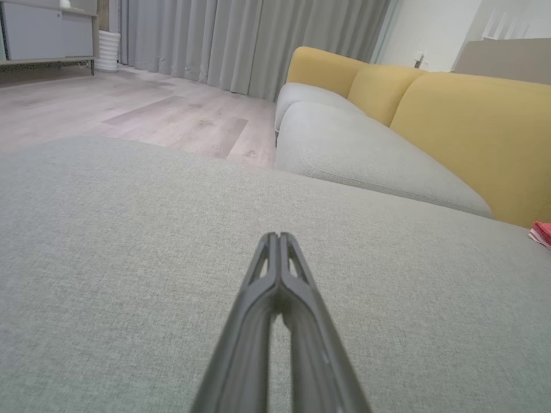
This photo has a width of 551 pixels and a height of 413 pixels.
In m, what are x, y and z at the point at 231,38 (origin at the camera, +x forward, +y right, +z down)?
(3.286, -0.513, -1.949)

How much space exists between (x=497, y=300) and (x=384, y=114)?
1622mm

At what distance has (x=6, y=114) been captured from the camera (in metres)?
1.35

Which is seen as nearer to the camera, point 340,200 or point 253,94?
point 340,200

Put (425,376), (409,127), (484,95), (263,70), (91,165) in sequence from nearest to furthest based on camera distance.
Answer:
(425,376) < (91,165) < (484,95) < (409,127) < (263,70)

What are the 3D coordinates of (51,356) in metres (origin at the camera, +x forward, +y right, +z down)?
(0.151, -0.128, 0.086)

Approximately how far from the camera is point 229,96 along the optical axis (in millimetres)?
3197

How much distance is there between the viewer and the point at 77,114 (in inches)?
61.68

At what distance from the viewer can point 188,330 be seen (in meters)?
0.18

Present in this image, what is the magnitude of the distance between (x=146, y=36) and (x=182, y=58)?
47.0 cm

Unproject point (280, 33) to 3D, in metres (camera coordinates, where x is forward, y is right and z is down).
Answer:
(3.257, 0.064, -1.984)

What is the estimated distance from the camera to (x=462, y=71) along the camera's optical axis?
1.59 metres

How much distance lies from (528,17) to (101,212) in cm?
224.9

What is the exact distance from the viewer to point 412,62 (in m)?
2.22

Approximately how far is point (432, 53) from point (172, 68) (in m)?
2.85

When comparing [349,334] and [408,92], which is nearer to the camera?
[349,334]

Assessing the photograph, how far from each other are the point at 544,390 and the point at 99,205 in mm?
417

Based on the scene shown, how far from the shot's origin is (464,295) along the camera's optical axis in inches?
10.61

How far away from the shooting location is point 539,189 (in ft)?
2.18

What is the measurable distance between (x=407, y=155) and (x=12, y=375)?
0.94 m

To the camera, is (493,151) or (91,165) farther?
(493,151)

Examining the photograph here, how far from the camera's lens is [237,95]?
3404 mm

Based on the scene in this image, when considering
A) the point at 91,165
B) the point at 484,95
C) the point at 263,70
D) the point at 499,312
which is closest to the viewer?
the point at 499,312
